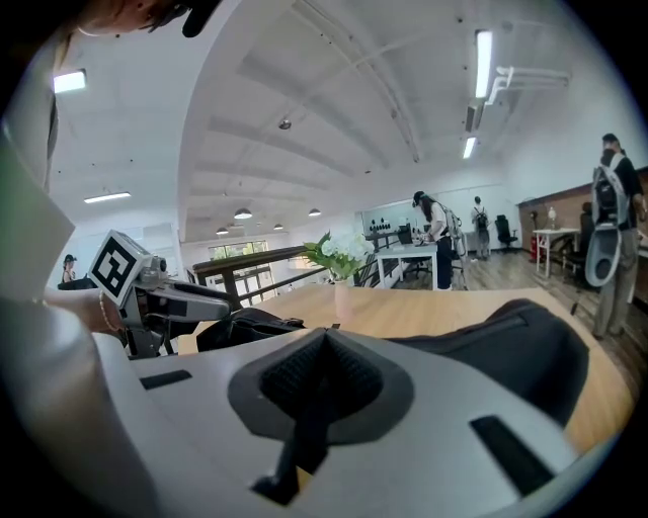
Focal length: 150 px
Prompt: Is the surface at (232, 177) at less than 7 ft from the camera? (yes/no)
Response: No.

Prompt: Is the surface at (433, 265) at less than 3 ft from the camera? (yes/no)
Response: No.

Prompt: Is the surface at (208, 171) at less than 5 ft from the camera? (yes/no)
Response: No.

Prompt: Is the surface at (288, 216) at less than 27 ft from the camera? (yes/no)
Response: Yes.

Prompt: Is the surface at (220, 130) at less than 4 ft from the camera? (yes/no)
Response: No.

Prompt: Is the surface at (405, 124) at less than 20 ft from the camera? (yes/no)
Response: Yes.

